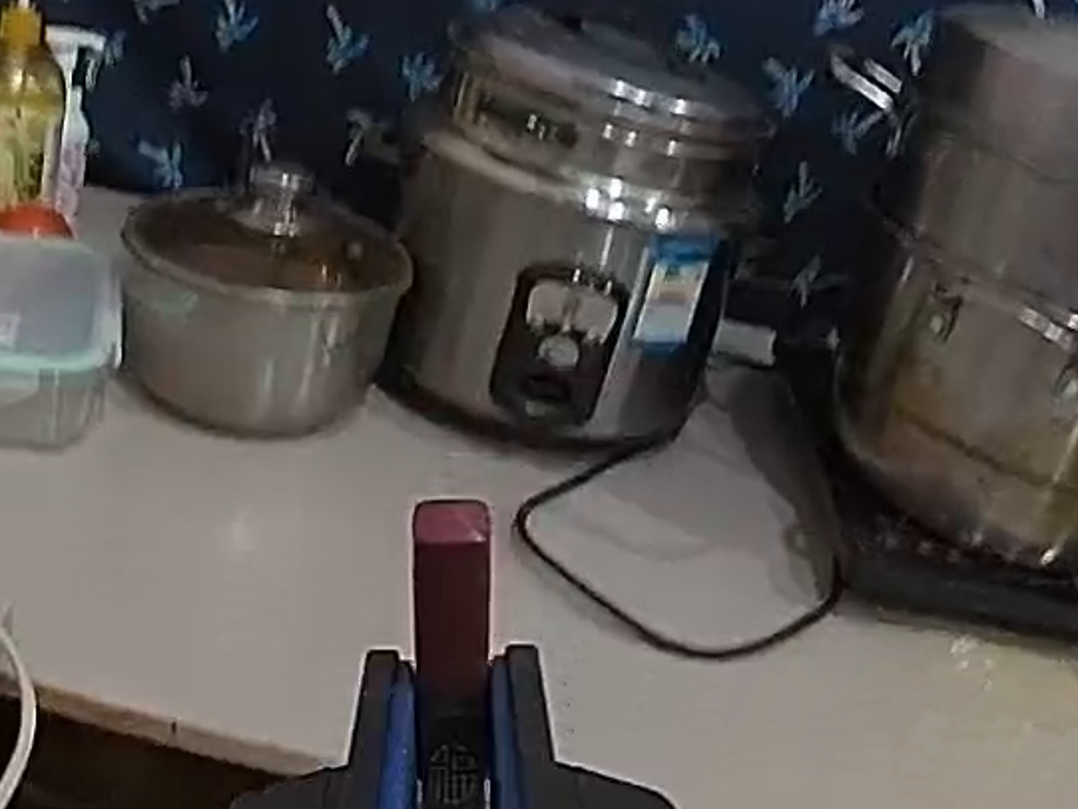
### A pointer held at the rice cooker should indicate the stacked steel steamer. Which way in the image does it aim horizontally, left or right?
right

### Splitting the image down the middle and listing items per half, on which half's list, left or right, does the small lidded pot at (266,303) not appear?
right

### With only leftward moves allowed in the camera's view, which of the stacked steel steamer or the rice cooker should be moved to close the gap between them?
the stacked steel steamer

